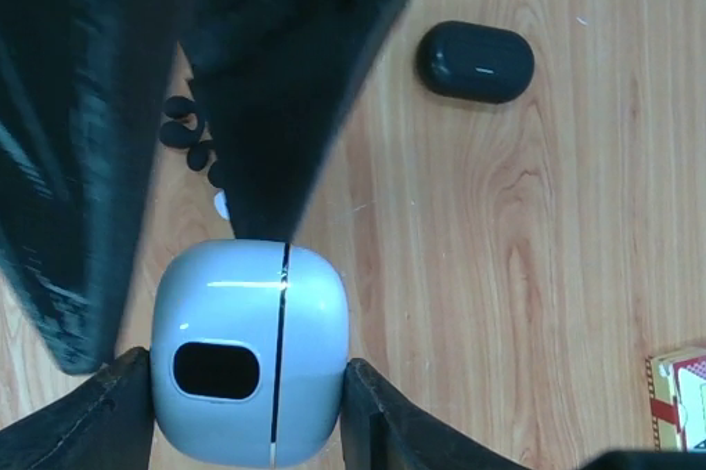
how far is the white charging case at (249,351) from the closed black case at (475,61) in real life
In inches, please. 10 inches
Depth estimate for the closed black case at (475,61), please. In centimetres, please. 31 centimetres
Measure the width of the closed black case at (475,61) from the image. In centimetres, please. 4 centimetres
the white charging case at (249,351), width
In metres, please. 0.04 metres
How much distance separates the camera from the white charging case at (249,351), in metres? 0.12 metres
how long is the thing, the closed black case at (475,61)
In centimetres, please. 7 centimetres
